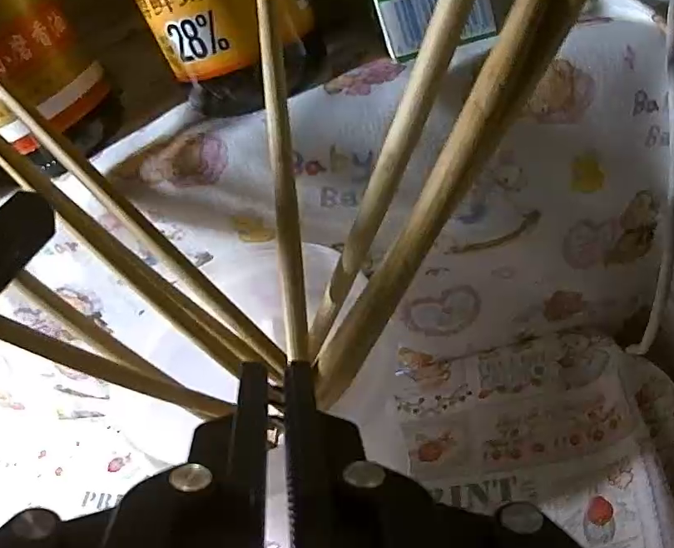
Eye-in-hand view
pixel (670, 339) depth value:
221 mm.
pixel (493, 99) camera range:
84 mm.
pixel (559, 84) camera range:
155 mm.
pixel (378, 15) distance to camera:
160 mm.
